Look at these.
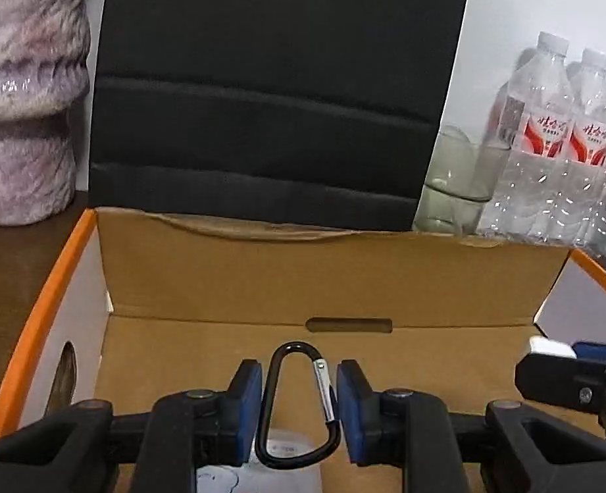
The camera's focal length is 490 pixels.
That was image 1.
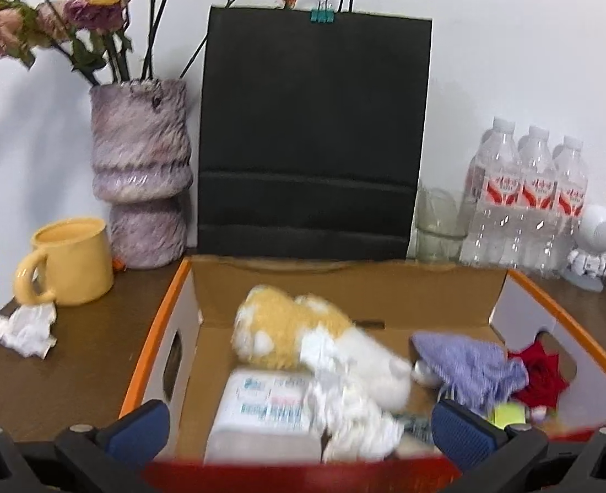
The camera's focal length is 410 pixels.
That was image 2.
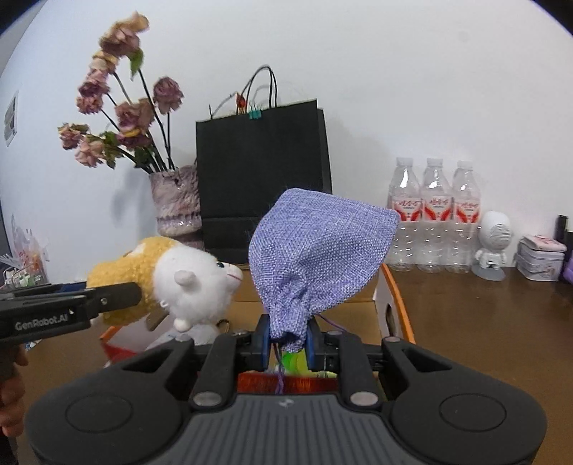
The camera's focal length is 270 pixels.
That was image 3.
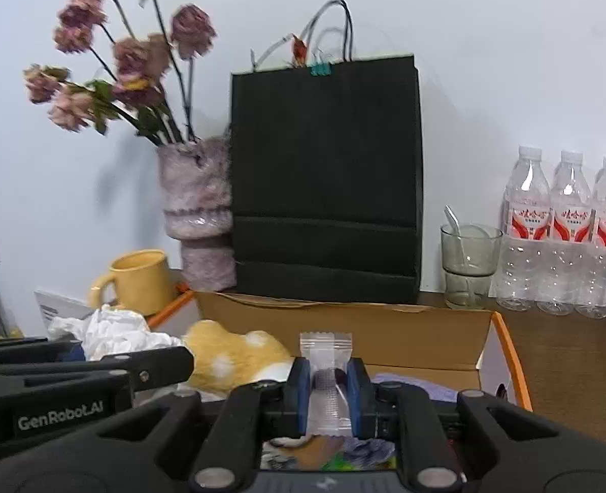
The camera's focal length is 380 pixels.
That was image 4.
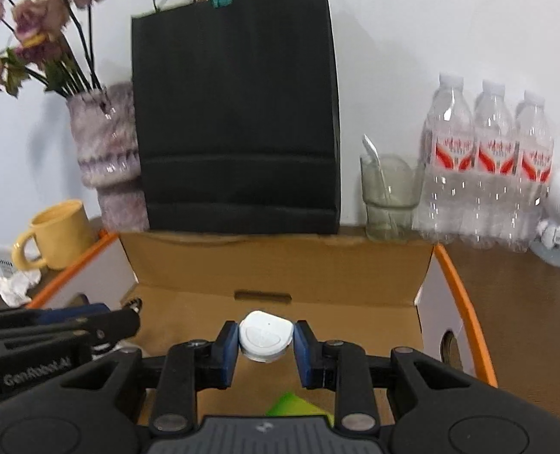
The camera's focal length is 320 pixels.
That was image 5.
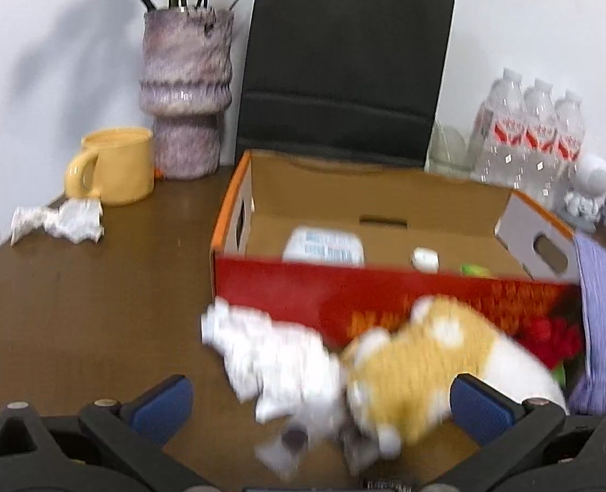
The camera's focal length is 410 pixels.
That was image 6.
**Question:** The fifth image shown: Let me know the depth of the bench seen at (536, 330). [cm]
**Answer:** 23.4

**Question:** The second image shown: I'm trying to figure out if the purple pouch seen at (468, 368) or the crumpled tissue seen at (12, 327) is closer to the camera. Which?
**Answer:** purple pouch

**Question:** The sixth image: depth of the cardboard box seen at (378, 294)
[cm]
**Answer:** 24.4

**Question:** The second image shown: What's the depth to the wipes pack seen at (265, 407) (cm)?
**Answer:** 23.0

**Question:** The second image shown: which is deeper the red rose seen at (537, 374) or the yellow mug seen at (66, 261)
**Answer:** yellow mug

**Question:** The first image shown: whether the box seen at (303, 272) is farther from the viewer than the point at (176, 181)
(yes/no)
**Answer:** no

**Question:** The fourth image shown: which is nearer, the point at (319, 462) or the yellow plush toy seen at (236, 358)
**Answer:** point at (319, 462)

